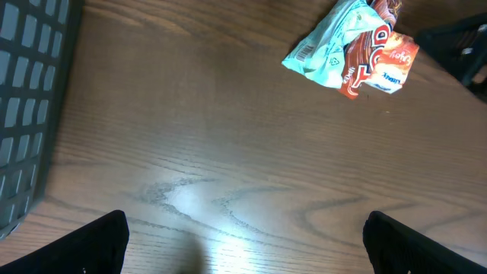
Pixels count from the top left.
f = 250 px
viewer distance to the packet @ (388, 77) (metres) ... 0.314
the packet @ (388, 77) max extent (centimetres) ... 7.2
